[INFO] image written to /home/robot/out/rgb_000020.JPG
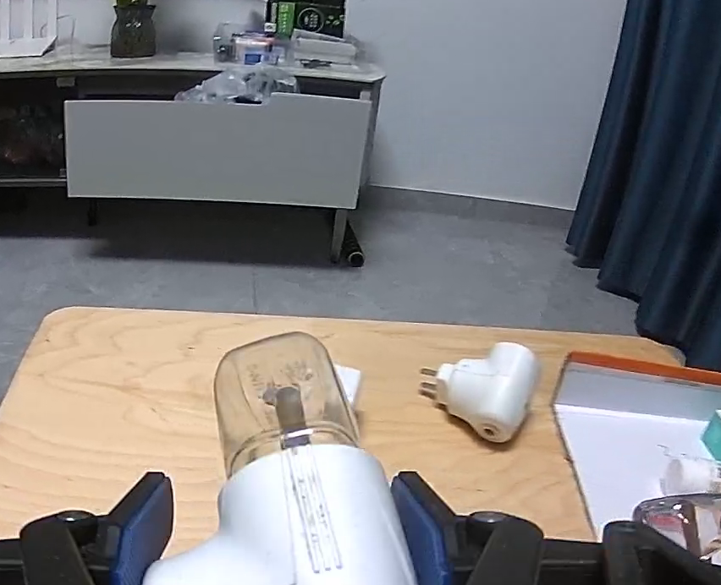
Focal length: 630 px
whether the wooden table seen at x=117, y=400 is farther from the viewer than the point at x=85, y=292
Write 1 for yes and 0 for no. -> 0
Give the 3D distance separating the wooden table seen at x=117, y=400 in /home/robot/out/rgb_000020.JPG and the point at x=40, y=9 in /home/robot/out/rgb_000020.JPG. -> Approximately 4ft
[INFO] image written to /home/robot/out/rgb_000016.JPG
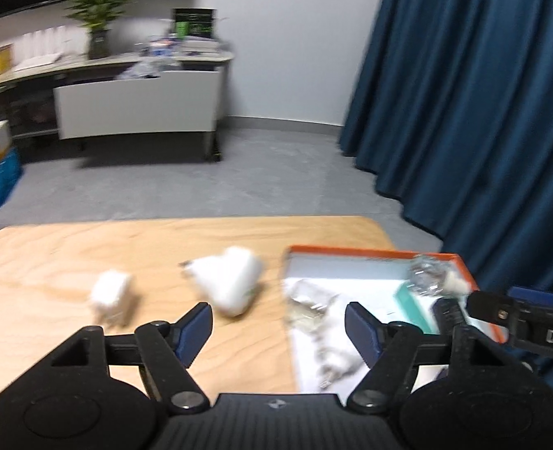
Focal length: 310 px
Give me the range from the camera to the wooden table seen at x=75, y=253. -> Approximately 1ft
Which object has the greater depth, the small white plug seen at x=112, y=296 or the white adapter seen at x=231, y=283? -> The white adapter
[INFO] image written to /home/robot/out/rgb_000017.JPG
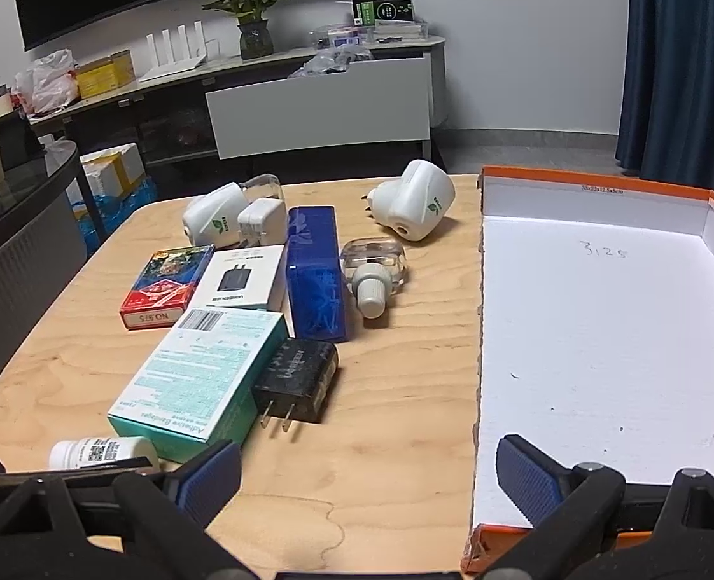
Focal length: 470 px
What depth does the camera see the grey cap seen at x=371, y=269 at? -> Approximately 1ft
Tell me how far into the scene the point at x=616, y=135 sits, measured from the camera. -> Approximately 5ft
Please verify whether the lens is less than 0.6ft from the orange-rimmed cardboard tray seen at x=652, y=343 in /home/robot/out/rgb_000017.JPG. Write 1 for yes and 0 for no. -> 0
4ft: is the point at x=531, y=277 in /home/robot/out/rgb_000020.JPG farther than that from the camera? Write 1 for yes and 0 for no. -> 1
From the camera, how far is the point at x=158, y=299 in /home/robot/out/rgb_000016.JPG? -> Approximately 1ft
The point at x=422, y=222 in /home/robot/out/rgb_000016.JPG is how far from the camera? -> Approximately 4ft
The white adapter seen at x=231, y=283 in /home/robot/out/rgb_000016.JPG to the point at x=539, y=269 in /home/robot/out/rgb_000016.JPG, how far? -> Approximately 3ft
